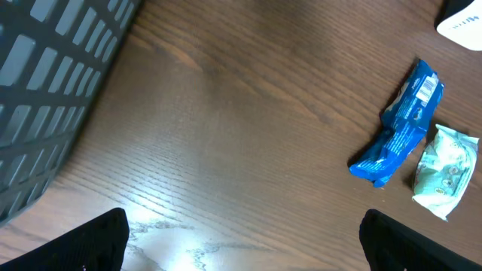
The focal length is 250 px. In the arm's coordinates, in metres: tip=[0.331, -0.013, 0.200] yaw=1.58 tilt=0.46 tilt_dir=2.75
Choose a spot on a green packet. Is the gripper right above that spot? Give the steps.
Green packet: at (449, 157)
Where the gripper would land: (208, 158)
Error right in the picture ≈ 0.317 m
Error up in the picture ≈ 0.001 m
Picture right, in the arm's axes = (cos(yaw), sin(yaw)) = (cos(1.58), sin(1.58)) = (-0.009, 1.000)
Picture up, in the arm's axes = (-sin(yaw), cos(yaw)) = (-1.000, -0.009)
Move = error right × picture right + error up × picture up = 0.317 × (-0.009, 1.000) + 0.001 × (-1.000, -0.009) = (-0.004, 0.317) m
Goal = tip + move = (0.331, -0.013) + (-0.004, 0.317) = (0.327, 0.304) m
Length of the move = √((-0.004)² + 0.317²) = 0.317 m
Lined up (within 0.02 m)? 0.317 ≥ 0.02, so no
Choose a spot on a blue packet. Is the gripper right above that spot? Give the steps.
Blue packet: at (405, 117)
Where the gripper would land: (208, 158)
Error right in the picture ≈ 0.237 m
Error up in the picture ≈ 0.052 m
Picture right, in the arm's axes = (cos(yaw), sin(yaw)) = (cos(1.58), sin(1.58)) = (-0.009, 1.000)
Picture up, in the arm's axes = (-sin(yaw), cos(yaw)) = (-1.000, -0.009)
Move = error right × picture right + error up × picture up = 0.237 × (-0.009, 1.000) + 0.052 × (-1.000, -0.009) = (-0.054, 0.237) m
Goal = tip + move = (0.331, -0.013) + (-0.054, 0.237) = (0.277, 0.224) m
Length of the move = √((-0.054)² + 0.237²) = 0.243 m
Lined up (within 0.02 m)? 0.243 ≥ 0.02, so no
